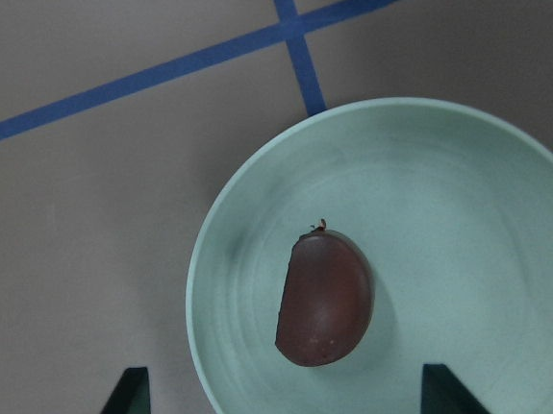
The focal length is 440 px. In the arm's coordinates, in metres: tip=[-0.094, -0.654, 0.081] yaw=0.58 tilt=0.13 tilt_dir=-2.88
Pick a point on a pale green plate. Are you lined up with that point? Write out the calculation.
Pale green plate: at (440, 188)
Spot straight below the gripper: (286, 338)
Gap right in the image ≈ 0.075 m
Gap up in the image ≈ 0.068 m
Image right, in the arm's axes = (cos(yaw), sin(yaw)) = (cos(0.58), sin(0.58)) = (0.836, 0.548)
Image up, in the arm's axes = (-sin(yaw), cos(yaw)) = (-0.548, 0.836)
Move = gap right × image right + gap up × image up = 0.075 × (0.836, 0.548) + 0.068 × (-0.548, 0.836) = (0.025, 0.098) m
Target = tip + move = (-0.094, -0.654) + (0.025, 0.098) = (-0.069, -0.556) m
Length of the move = √(0.025² + 0.098²) = 0.101 m
Lined up (within 0.02 m)? 0.101 ≥ 0.02, so no
